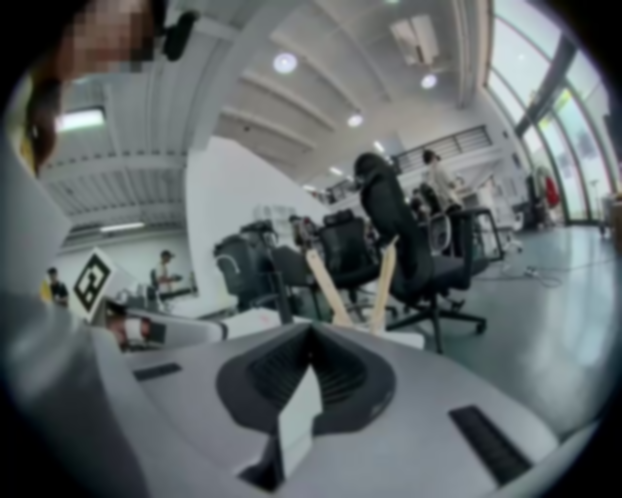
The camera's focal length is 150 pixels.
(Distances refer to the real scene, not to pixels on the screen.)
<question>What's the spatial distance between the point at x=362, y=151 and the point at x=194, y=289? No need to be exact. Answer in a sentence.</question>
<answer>I'd say 6.7 m.</answer>
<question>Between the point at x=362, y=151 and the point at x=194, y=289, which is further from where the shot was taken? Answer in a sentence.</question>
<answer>The point at x=362, y=151, it's more distant.</answer>
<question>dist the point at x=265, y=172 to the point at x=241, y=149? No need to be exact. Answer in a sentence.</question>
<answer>That's roughly 0.8 m.</answer>
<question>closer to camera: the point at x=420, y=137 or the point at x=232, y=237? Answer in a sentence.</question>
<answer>It's the point at x=232, y=237.</answer>
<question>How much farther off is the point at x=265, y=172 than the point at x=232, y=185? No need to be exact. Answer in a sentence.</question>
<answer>I'd say 0.7 m.</answer>
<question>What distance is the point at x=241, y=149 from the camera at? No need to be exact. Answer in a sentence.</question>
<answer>I'd say 2.6 m.</answer>
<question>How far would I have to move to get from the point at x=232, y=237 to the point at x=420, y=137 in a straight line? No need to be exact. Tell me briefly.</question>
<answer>About 6.5 m.</answer>
